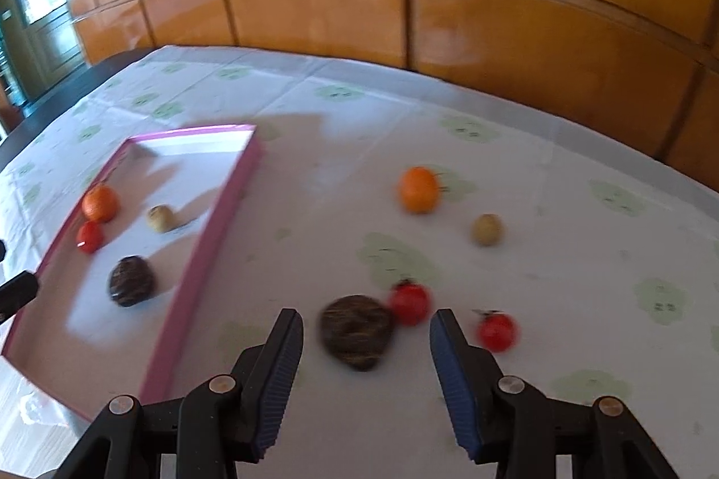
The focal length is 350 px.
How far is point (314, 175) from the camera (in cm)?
32.9
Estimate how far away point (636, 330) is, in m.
0.208
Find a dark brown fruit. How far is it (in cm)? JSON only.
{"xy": [131, 285], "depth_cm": 22.1}
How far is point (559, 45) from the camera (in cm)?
33.8
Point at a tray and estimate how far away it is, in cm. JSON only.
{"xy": [83, 349], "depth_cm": 20.6}
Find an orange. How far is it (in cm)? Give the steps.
Position in the image: (419, 187)
Opposite edges: (419, 166), (419, 213)
Size in the image = 213 - 166 = 47 px
True size ≈ 3.9 cm
Distance from the camera = focal length * true size / size in the image = 350 * 3.9 / 47 = 29.0 cm
